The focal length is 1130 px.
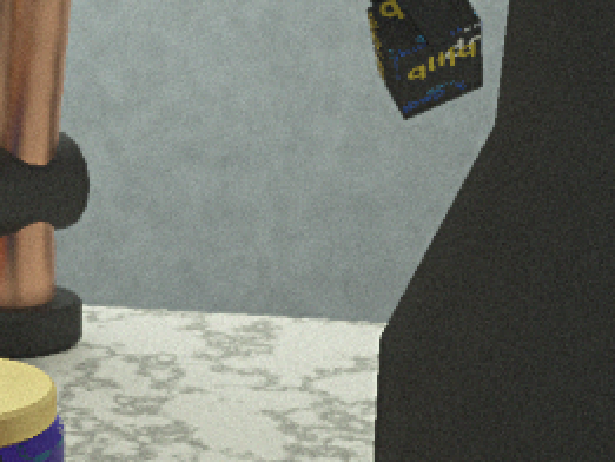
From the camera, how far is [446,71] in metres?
0.592

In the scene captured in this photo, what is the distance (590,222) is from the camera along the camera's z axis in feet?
0.793

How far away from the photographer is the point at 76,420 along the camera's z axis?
27.77 inches

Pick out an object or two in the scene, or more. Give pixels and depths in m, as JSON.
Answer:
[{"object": "box", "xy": [415, 57], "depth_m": 0.570}, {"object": "bottle", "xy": [557, 387], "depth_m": 0.236}]

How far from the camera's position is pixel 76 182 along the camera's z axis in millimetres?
835

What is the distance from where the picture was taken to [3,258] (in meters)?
0.817

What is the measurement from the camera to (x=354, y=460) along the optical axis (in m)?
0.676
